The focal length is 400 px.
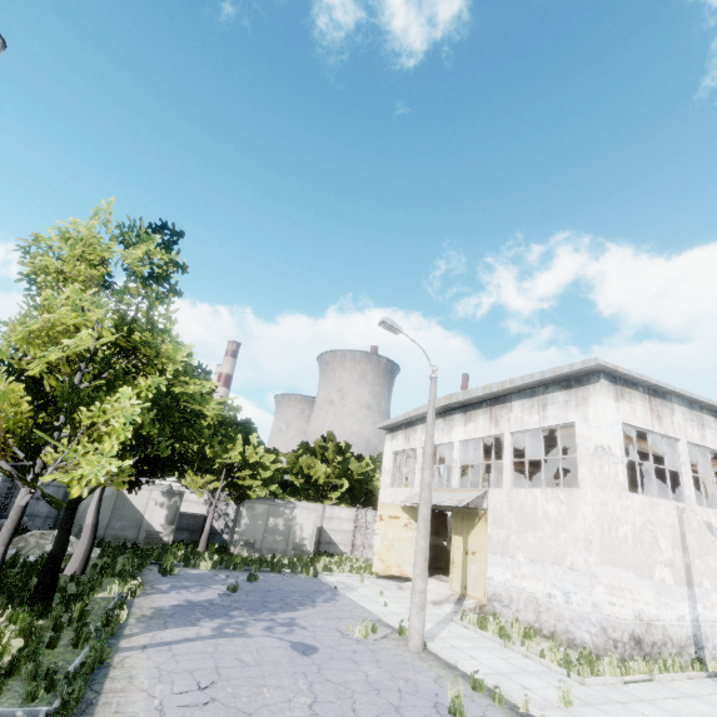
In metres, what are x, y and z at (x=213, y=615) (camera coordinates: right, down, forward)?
(-4.60, 8.22, 12.95)

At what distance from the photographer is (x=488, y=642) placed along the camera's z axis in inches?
527

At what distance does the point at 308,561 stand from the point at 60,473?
20899 millimetres

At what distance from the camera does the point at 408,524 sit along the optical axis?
23.8m

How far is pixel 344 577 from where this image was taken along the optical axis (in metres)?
22.8

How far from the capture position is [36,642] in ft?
27.4

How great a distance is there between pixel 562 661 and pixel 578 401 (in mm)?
8960

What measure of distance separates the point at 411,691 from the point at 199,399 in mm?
10054

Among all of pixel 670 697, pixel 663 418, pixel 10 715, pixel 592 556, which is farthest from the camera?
pixel 663 418

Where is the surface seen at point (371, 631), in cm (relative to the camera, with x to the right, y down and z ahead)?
(43, 895, 1305)

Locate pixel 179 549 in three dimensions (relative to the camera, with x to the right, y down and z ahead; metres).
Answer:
(-10.86, 11.74, 24.86)

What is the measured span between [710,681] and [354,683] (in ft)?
38.4

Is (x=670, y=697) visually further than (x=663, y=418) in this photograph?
No

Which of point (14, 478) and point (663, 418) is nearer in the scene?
point (14, 478)

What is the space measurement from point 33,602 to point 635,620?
17977 millimetres

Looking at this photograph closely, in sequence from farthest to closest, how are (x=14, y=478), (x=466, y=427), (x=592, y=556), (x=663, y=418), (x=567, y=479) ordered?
(x=567, y=479)
(x=466, y=427)
(x=663, y=418)
(x=592, y=556)
(x=14, y=478)

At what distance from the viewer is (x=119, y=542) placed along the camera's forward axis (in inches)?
910

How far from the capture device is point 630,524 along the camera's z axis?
13.7 m

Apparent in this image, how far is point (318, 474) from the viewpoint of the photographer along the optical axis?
31.8 meters

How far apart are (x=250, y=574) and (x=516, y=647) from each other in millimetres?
11628

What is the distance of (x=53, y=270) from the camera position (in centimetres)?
921

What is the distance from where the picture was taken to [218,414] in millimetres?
14719

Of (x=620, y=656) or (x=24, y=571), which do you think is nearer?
(x=620, y=656)
